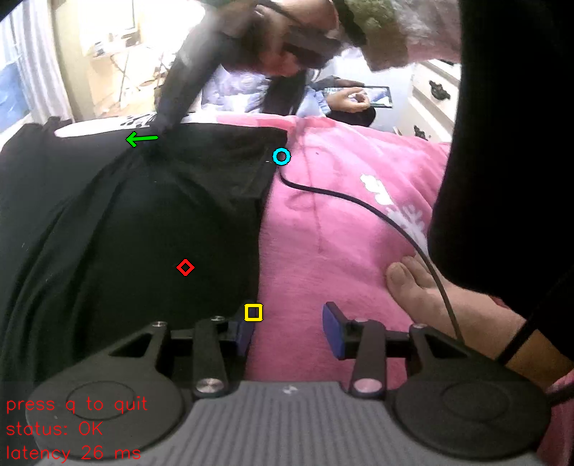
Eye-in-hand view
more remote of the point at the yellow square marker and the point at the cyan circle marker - The point at the cyan circle marker
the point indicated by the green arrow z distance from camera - 23 centimeters
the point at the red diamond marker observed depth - 16 centimeters
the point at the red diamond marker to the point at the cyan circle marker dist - 13 centimeters
